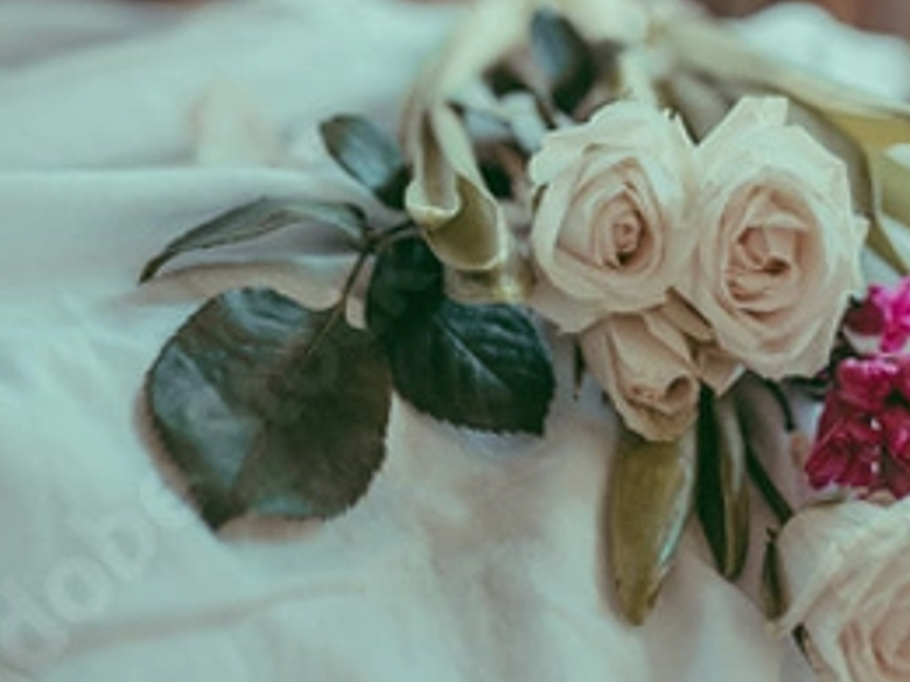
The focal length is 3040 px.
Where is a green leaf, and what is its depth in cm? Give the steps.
Pixel: (271, 407)
Edges: (159, 358), (383, 456)
Span in the image = √((383 − 159)² + (456 − 358)²) = 244 px
Physical span ≈ 5.9 cm
Distance = focal length × physical span ÷ span in the image = 3040 × 5.9 ÷ 244 = 73.5 cm
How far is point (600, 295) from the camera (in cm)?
74.0
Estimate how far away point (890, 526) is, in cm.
72.6
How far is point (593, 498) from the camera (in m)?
0.749
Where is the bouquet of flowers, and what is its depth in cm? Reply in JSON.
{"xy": [649, 316], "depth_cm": 74.6}
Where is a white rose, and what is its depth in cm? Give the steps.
Pixel: (775, 239)
Edges: (761, 99), (785, 372)
Span in the image = √((785 − 761)² + (372 − 99)²) = 274 px
Physical span ≈ 6.6 cm
Distance = focal length × physical span ÷ span in the image = 3040 × 6.6 ÷ 274 = 73.2 cm
